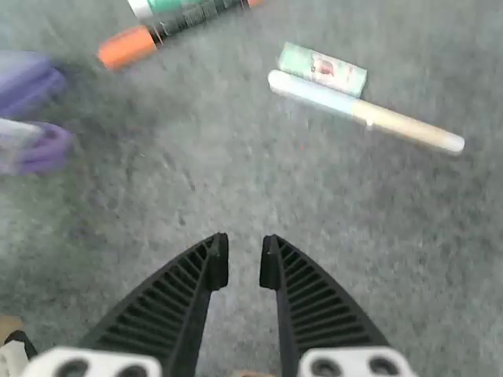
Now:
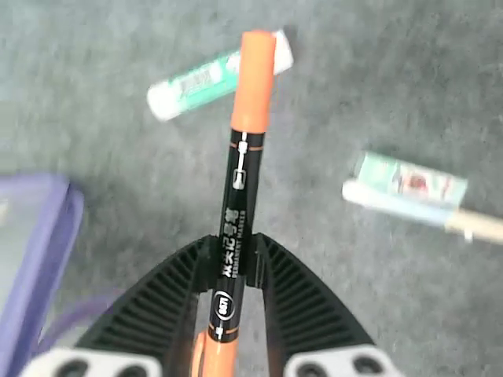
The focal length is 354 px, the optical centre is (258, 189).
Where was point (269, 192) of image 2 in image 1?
[206, 81]
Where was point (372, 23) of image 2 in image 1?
out of view
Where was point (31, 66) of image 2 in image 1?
out of view
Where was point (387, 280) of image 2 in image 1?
[304, 169]
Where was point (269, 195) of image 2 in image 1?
[205, 84]
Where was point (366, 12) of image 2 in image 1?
out of view
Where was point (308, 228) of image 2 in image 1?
[237, 117]
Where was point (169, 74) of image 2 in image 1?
out of view
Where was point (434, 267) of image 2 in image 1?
[346, 158]
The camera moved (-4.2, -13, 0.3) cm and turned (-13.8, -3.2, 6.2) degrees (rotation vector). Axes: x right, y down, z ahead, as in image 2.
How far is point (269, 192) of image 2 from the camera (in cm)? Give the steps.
In image 1: (206, 81)
Lens distortion: small
Corrected for the turn = (206, 81) rotated by (13.8, 3.2, -6.2) degrees = (204, -14)
Shift in y = -14 − 192 = -206 px
Pixels from centre = -14 − 189 = -203 px
Depth = (focal length × move down − pixels from centre × move ahead) / shift = (354 × (-13) − (-203) × 0.3) / (-206) = (-4602 − (-60.9)) / (-206) = -4541.1 / (-206) = 22.0 cm
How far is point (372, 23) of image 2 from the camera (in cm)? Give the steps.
In image 1: out of view, so can't triangulate
Depth by eye ≈ 19.5 cm
